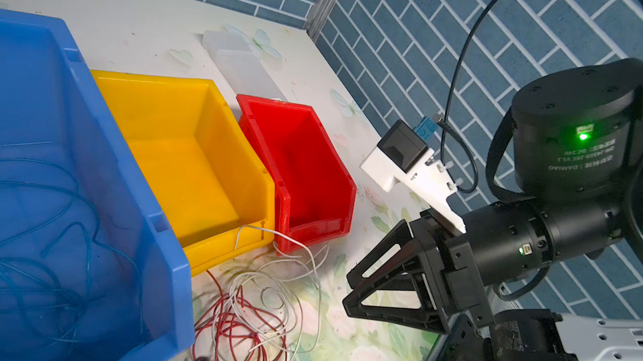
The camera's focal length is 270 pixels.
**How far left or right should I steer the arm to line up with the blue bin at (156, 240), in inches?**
left 4 in

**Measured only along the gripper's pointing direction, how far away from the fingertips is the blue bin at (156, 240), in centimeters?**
around 7 cm

